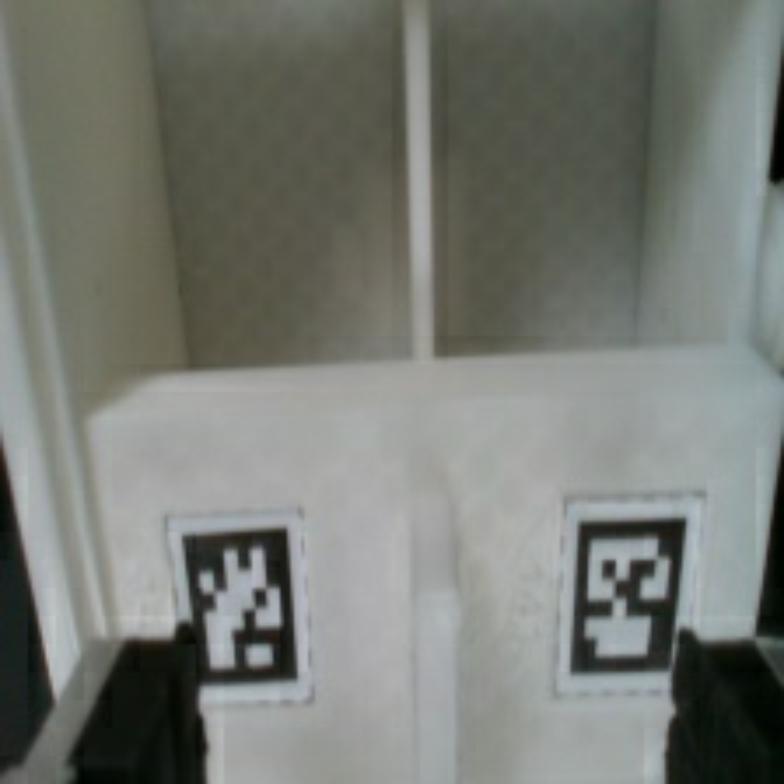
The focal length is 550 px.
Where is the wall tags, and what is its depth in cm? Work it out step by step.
Position in the image: (236, 596)
Edges: (180, 611), (306, 604)
Apparent size = √((306 - 180)² + (611 - 604)²) = 126 px
Actual size ≈ 2.3 cm
Depth = focal length × actual size / apparent size = 550 × 2.3 / 126 = 10.0 cm
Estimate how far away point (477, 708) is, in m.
0.108
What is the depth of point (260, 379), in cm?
10.0
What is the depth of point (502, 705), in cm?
10.8
